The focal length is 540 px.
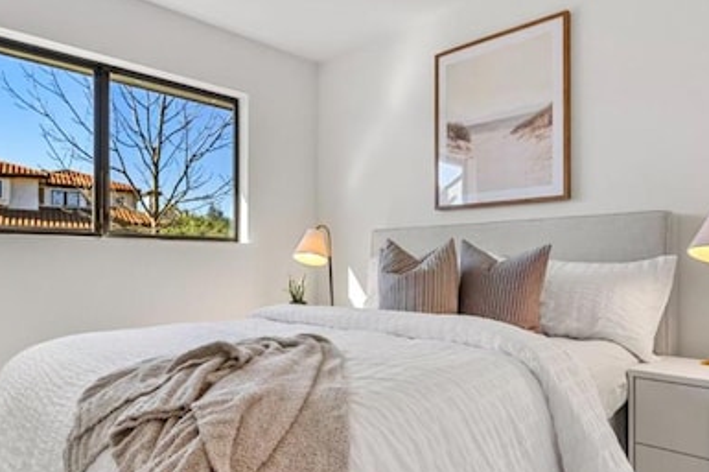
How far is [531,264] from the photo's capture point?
2.24 m

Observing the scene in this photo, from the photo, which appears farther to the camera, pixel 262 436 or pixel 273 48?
pixel 273 48

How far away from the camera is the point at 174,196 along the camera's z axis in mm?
3487

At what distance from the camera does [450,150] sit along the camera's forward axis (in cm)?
334

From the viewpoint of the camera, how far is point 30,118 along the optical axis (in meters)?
2.93

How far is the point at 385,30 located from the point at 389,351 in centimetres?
274

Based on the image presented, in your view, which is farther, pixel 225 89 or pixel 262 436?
pixel 225 89

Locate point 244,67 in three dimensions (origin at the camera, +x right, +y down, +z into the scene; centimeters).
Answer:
(-77, -116, 379)

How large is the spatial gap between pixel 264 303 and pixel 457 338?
2331mm

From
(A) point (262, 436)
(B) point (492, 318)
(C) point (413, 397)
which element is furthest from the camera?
(B) point (492, 318)

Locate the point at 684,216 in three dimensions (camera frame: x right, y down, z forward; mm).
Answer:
(1441, -77, 2440)

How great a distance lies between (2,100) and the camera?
9.33 feet

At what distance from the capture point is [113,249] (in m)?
3.09

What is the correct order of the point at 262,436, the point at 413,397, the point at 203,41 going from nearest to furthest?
1. the point at 262,436
2. the point at 413,397
3. the point at 203,41

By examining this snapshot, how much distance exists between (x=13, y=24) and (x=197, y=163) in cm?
126

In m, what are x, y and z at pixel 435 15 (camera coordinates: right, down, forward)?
(0.50, -1.37, 3.50)

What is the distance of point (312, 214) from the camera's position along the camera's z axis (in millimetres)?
4201

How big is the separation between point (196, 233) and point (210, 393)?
105 inches

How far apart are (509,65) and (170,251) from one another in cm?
227

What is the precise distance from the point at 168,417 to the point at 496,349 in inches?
38.8

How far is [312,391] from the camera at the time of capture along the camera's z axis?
1105mm

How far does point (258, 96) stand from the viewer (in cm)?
388

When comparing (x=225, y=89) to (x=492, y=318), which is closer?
(x=492, y=318)
